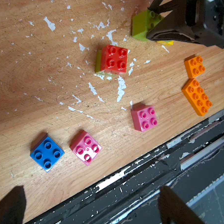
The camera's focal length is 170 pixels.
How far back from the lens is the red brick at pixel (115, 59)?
223 mm.
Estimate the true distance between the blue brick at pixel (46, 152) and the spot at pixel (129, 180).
149 mm.
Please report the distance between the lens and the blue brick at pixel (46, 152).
208 mm.
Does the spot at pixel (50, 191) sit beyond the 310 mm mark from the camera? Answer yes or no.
No.
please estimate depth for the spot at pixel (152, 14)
255 mm.
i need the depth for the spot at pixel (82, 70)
242 mm.
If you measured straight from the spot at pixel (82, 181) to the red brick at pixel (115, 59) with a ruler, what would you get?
172 mm.
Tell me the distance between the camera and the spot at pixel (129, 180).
290 mm.
